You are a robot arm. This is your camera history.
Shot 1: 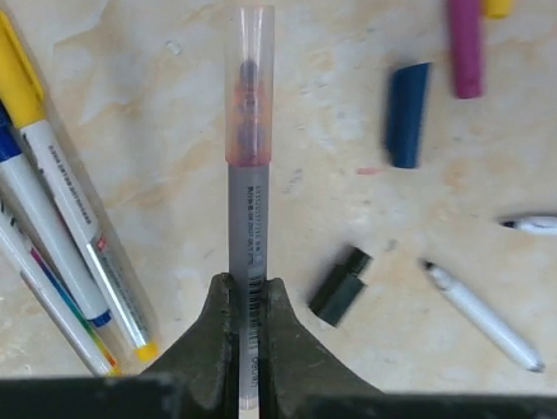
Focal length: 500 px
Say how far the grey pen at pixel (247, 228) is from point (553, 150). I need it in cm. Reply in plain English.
16.9 centimeters

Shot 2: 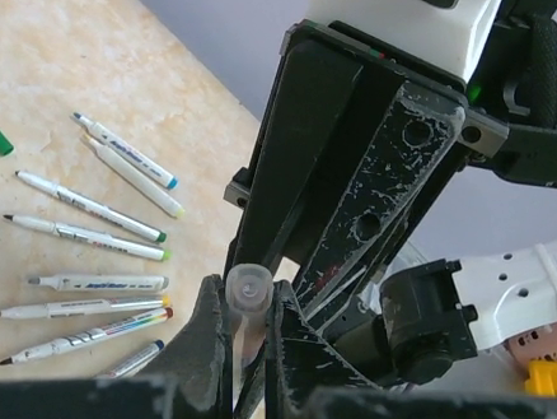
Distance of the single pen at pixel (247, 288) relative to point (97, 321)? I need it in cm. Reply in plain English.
Close to 26.0 centimeters.

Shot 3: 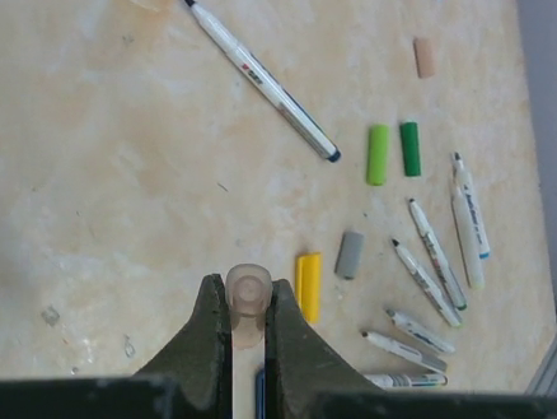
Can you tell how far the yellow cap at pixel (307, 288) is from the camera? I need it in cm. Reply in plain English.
I'd estimate 29.0 centimeters.

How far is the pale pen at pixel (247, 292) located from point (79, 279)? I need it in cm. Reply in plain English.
Just about 10.2 centimeters.

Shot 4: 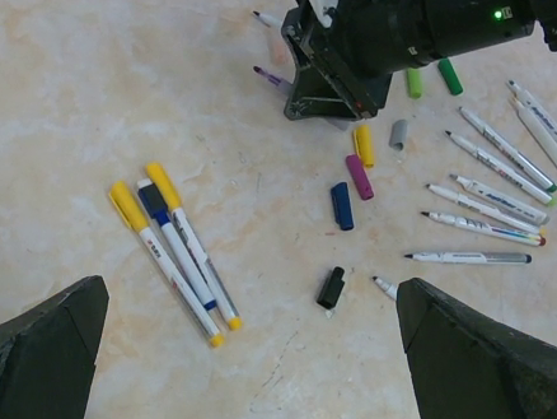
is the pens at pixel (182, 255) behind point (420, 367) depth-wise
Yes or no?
Yes.

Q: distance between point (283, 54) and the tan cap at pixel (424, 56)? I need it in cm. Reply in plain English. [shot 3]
Straight line: 17.1 centimeters.

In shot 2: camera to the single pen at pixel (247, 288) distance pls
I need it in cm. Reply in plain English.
Looks like 12.6 centimeters.

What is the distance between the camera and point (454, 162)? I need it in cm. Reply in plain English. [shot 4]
That's 50.4 centimeters.

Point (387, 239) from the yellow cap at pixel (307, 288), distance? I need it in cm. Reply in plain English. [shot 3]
Looks like 10.7 centimeters.

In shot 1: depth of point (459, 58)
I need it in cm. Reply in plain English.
Somewhere near 20.5 centimeters.

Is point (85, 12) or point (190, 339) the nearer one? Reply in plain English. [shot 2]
Point (190, 339), I think.

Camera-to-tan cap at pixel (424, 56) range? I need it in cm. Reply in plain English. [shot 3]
It's 41.6 centimeters away.

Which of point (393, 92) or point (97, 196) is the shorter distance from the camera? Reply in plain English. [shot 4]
Looks like point (97, 196).

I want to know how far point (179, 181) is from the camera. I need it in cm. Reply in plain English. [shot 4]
Roughly 39.2 centimeters from the viewpoint.

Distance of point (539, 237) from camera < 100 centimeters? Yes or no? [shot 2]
Yes.

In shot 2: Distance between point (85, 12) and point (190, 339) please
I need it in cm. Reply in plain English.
Roughly 54.0 centimeters in a straight line.

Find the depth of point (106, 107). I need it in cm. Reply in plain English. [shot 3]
Somewhere near 20.8 centimeters.

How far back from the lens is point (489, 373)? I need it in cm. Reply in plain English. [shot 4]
I'd estimate 9.3 centimeters.

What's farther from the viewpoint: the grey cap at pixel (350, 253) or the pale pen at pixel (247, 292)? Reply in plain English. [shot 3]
The grey cap is deeper.

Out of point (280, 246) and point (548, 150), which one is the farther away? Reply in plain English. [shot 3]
Point (548, 150) lies farther out.

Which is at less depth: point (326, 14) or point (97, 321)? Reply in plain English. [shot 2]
Point (326, 14), by the look of it.

